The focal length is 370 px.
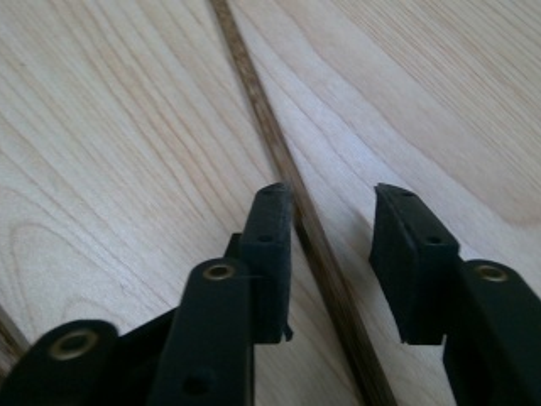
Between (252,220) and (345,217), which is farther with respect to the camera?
(345,217)

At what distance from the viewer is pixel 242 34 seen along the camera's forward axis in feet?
0.44

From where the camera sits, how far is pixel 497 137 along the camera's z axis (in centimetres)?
11.8

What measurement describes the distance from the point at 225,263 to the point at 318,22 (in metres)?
0.10

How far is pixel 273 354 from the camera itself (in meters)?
0.10

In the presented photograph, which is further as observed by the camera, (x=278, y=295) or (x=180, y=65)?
(x=180, y=65)

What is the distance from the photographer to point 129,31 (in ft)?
0.45

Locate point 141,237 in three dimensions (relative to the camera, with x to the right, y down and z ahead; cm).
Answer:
(-3.9, 1.0, 11.4)

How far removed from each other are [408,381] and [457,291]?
0.05m

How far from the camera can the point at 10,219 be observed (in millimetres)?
118

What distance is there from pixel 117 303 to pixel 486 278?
0.10 m

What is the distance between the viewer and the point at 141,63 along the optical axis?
0.13m

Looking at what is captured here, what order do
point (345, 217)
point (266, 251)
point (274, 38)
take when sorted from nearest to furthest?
point (266, 251), point (345, 217), point (274, 38)

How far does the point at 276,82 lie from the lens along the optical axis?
0.13 metres

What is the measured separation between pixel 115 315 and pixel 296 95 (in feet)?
0.29

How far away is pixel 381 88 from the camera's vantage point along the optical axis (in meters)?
0.13

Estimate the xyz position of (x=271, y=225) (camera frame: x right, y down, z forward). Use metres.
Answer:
(0.000, 0.005, 0.077)

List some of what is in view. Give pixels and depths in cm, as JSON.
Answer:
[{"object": "stick", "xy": [279, 153], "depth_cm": 12.0}]
